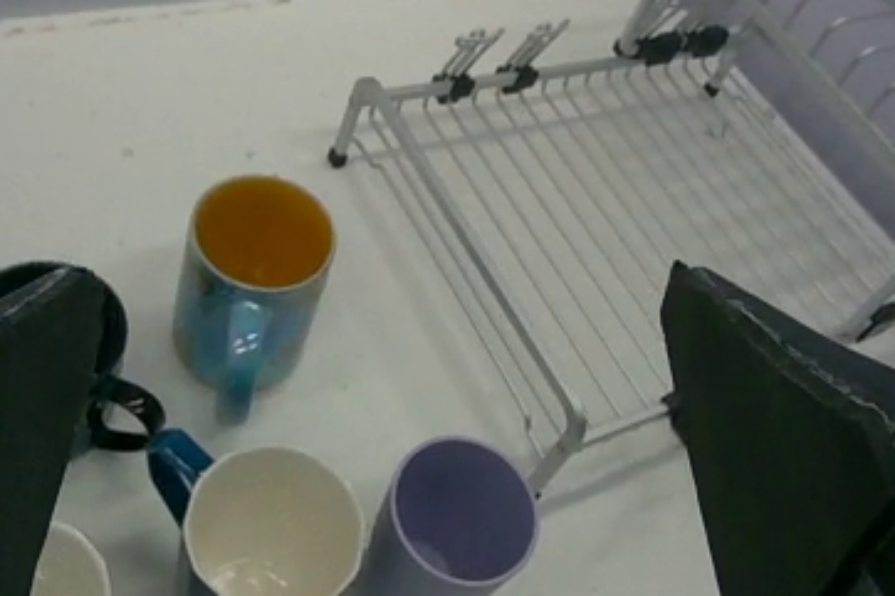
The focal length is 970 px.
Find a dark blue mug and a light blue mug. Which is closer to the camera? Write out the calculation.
Dark blue mug: at (270, 520), depth ≈ 48.7 cm
Light blue mug: at (258, 243), depth ≈ 58.5 cm
Compare the depths: 48.7 < 58.5
Closer to the camera: dark blue mug
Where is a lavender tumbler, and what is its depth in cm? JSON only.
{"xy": [456, 520], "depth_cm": 52.9}
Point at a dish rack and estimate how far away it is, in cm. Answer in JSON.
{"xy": [555, 186], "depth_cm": 80.7}
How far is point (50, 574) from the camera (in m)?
0.425
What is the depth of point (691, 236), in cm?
81.3
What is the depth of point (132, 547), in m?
0.523
